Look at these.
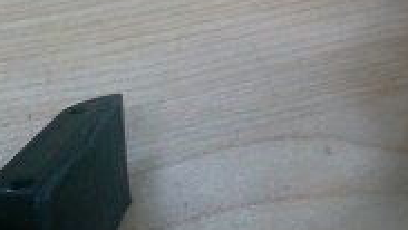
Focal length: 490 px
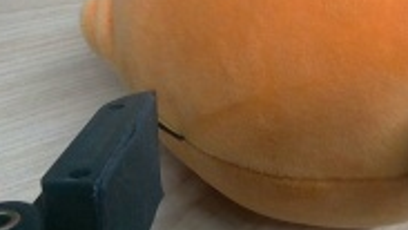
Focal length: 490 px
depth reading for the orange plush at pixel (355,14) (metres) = 0.096
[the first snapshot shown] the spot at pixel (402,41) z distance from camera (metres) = 0.119
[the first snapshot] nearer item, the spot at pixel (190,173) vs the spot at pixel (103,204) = spot at pixel (103,204)
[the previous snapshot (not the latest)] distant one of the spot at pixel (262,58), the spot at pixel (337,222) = spot at pixel (262,58)
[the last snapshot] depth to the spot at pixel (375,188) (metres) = 0.106
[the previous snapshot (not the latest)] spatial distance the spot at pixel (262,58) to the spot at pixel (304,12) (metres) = 0.019
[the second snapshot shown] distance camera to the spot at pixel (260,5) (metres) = 0.103
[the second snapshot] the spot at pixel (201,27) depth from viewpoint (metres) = 0.111
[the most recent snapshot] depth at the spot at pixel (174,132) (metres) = 0.130
